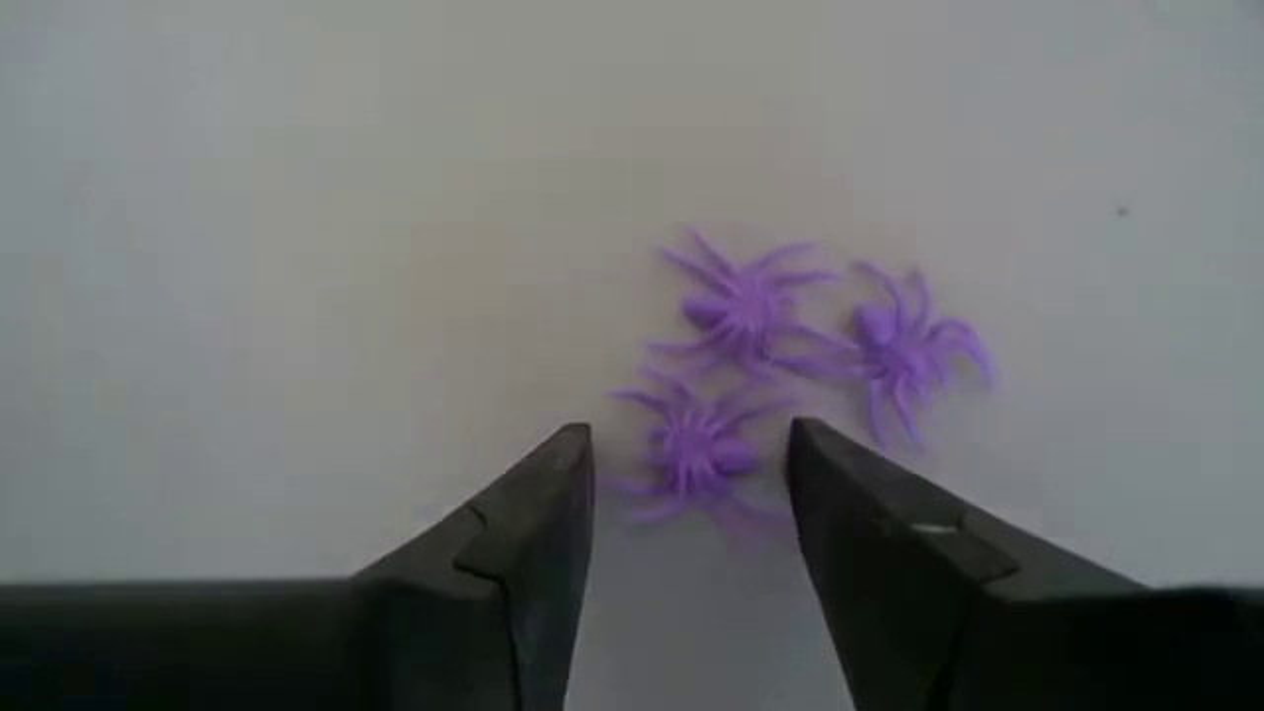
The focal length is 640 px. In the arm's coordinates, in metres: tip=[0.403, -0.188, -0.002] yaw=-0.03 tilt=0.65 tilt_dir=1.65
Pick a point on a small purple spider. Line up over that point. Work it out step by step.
Small purple spider: pixel (700, 455)
Going straight down, the gripper lands at: (691, 462)
Error right in the picture ≈ 0.002 m
Error up in the picture ≈ 0.001 m
Picture right, in the arm's axes = (cos(yaw), sin(yaw)) = (cos(-0.03), sin(-0.03)) = (1.000, -0.030)
Picture up, in the arm's axes = (-sin(yaw), cos(yaw)) = (0.030, 1.000)
Move = error right · picture right + error up · picture up = 0.002 · (1.000, -0.030) + 0.001 · (0.030, 1.000) = (0.002, 0.001) m
Goal = tip + move = (0.403, -0.188) + (0.002, 0.001) = (0.405, -0.187) m
Length of the move = √(0.002² + 0.001²) = 0.002 m
Lined up already (within 0.02 m)? 0.002 < 0.02, so yes
